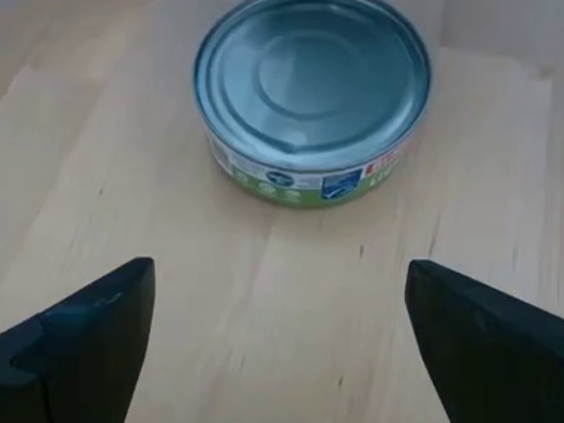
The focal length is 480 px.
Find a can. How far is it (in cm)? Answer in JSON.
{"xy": [313, 60], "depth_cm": 17.7}
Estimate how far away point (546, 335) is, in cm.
7.2
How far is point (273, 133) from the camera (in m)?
0.166
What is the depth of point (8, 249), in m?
0.189
